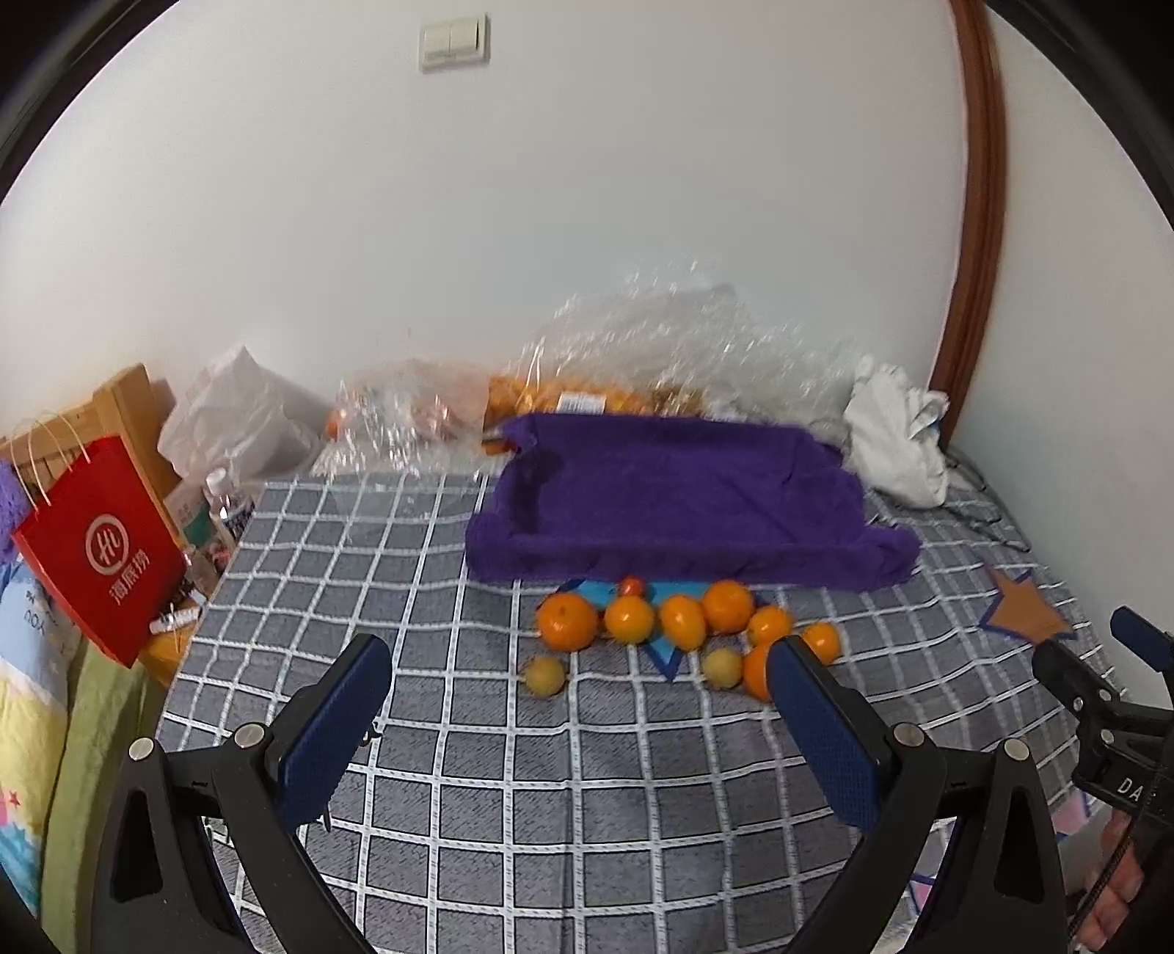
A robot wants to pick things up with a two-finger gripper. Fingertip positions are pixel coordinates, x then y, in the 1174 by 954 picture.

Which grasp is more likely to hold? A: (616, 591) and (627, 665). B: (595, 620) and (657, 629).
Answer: A

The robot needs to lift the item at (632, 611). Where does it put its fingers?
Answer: [[628, 592], [629, 663]]

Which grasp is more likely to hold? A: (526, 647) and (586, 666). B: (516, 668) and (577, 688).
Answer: B

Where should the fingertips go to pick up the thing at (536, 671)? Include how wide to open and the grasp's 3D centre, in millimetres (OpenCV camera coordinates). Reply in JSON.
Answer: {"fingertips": [[510, 682], [581, 676]], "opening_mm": 46, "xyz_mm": [-21, 110, 277]}

